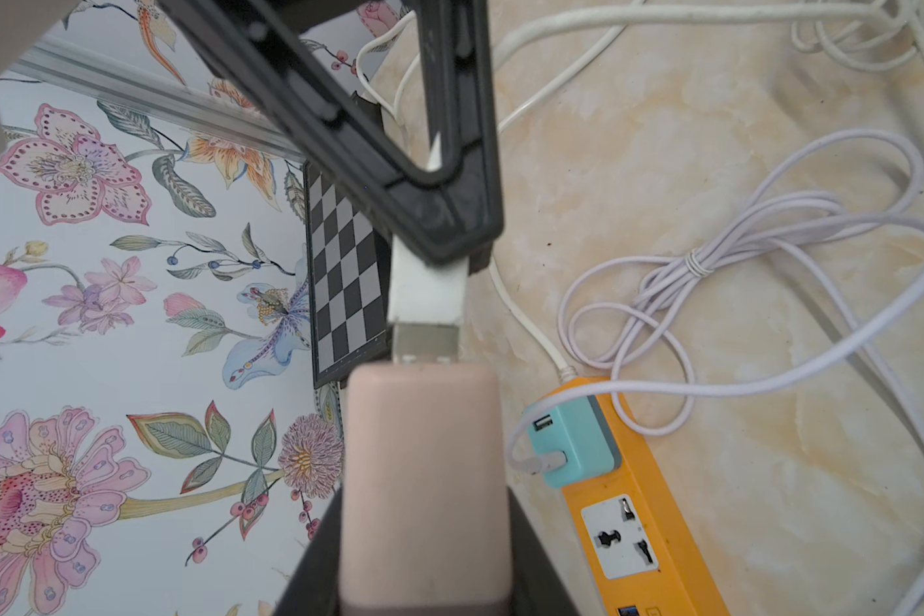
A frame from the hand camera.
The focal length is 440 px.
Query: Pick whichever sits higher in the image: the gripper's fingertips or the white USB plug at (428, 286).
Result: the white USB plug at (428, 286)
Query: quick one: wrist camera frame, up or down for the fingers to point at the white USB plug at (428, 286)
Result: up
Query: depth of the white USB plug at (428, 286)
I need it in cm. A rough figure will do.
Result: 7
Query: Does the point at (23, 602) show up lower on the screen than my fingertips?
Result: yes
